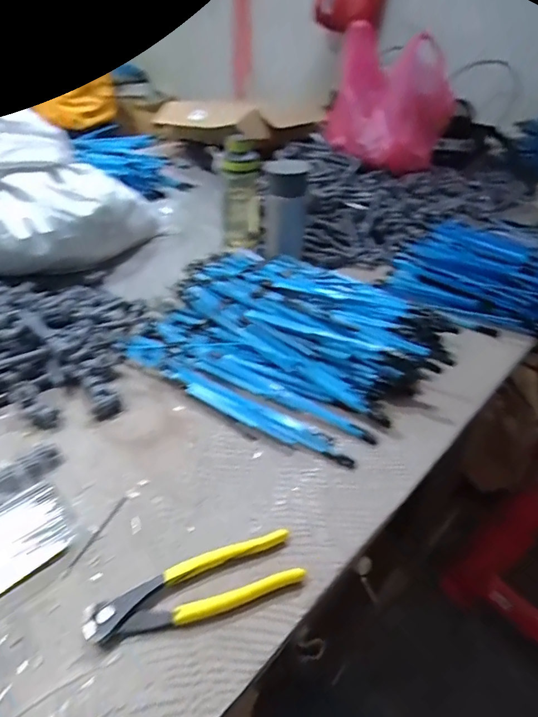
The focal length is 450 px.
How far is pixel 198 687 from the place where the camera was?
0.311 metres

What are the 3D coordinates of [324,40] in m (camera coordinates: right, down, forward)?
(0.184, -1.057, 1.488)

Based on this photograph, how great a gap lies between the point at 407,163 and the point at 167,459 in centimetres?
79.3

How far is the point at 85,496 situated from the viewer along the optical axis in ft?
1.412

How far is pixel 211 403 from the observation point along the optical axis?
515mm

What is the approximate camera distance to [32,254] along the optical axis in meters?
0.635

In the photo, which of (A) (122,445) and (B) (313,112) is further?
(B) (313,112)

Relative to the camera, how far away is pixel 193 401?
527 mm

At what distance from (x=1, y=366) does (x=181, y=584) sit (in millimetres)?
334

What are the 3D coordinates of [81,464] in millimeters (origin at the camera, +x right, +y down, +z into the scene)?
(-191, 108, 455)

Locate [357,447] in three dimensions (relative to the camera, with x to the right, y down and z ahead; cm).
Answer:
(9.4, 9.6, 47.8)

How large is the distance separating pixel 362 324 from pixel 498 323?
241 millimetres

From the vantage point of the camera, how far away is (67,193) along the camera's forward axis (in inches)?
26.55

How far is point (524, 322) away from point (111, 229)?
25.53 inches

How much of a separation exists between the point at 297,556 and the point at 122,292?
0.625 m

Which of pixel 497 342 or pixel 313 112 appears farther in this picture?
pixel 313 112

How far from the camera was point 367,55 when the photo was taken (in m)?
0.901

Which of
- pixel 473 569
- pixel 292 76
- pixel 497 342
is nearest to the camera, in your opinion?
pixel 497 342

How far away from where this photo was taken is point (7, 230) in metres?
0.615

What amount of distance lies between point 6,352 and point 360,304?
439 mm

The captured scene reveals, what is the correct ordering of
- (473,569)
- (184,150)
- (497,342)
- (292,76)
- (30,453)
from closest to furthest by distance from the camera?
1. (30,453)
2. (497,342)
3. (473,569)
4. (184,150)
5. (292,76)

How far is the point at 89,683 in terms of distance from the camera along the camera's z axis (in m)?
0.311

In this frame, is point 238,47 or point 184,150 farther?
point 238,47
